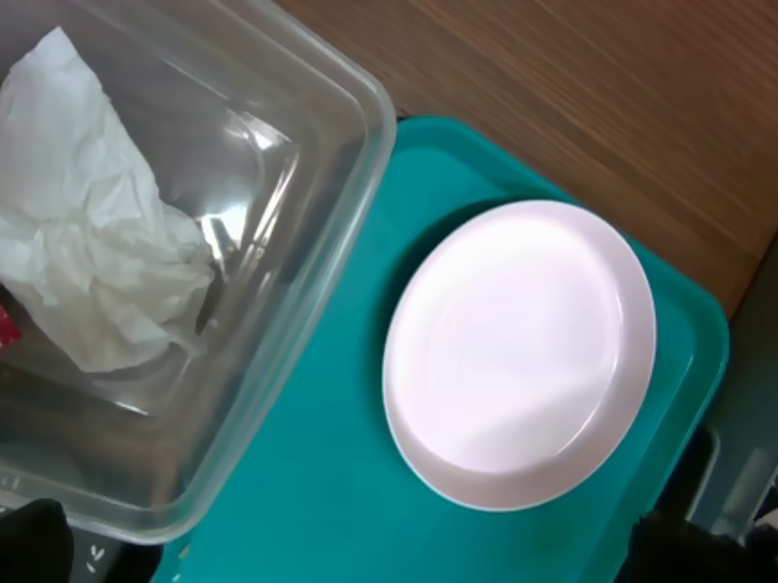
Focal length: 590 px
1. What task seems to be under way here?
Clearing up after a meal
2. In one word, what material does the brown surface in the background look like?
Wood
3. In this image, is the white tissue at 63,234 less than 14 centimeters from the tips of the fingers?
no
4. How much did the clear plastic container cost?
The photo can't show what the clear plastic container cost.
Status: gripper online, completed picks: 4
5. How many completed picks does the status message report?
4 picks
